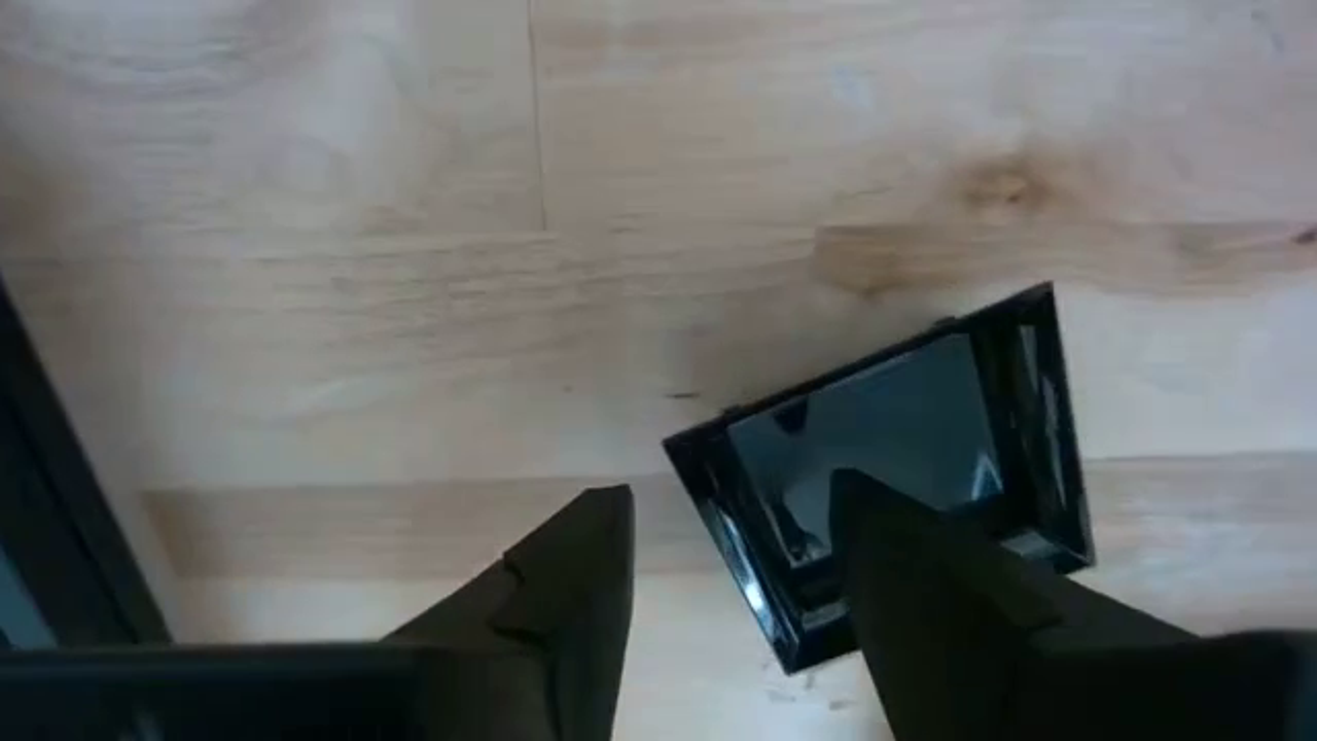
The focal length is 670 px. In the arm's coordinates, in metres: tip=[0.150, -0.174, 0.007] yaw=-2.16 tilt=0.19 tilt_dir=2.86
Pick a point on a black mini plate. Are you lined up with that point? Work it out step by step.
Black mini plate: pixel (939, 414)
Where the gripper would land: (720, 467)
Gap right in the image: about 0.038 m
Gap up in the image: about 0.008 m
Image right, in the arm's axes = (cos(yaw), sin(yaw)) = (cos(-2.16), sin(-2.16)) = (-0.556, -0.831)
Image up, in the arm's axes = (-sin(yaw), cos(yaw)) = (0.831, -0.556)
Move = gap right * image right + gap up * image up = 0.038 * (-0.556, -0.831) + 0.008 * (0.831, -0.556) = (-0.014, -0.036) m
Target = tip + move = (0.150, -0.174) + (-0.014, -0.036) = (0.136, -0.210) m
Length of the move = sqrt((-0.014)^2 + (-0.036)^2) = 0.039 m
Lined up (within 0.02 m)? 0.039 >= 0.02, so no
